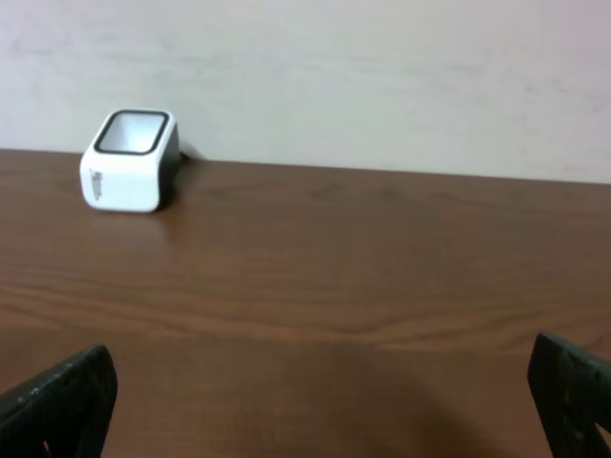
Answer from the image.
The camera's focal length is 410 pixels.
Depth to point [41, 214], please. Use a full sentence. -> Along the camera's viewing axis, point [41, 214] is 46.4cm out.
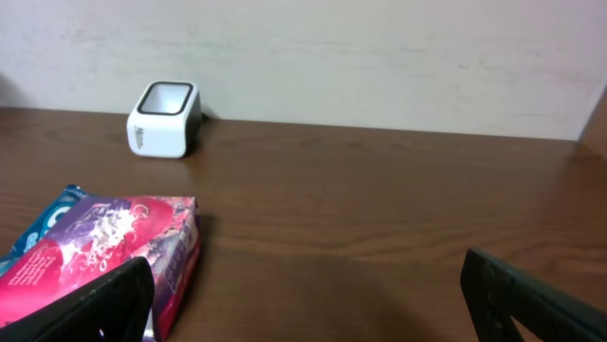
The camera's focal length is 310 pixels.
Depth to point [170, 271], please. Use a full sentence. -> Along the camera's viewing axis, point [170, 271] is 23.3cm out.
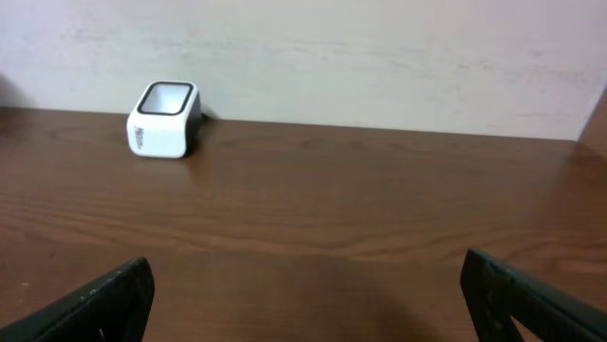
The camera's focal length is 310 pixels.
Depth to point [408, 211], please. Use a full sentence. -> Along the camera's viewing axis, point [408, 211] is 38.8cm out.
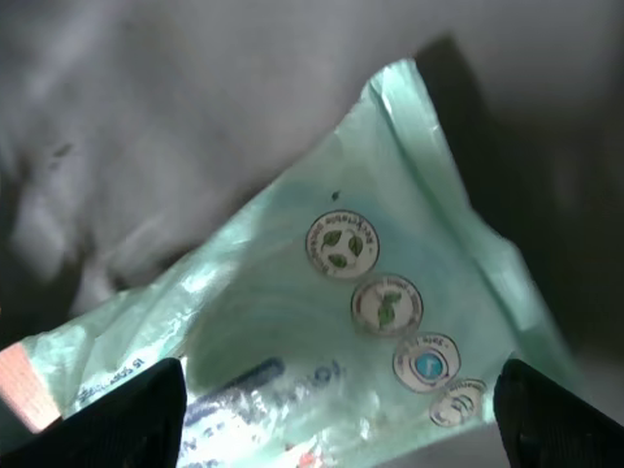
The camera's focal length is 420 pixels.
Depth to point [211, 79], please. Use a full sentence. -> Along the camera's viewing axis, point [211, 79] is 11.0cm out.
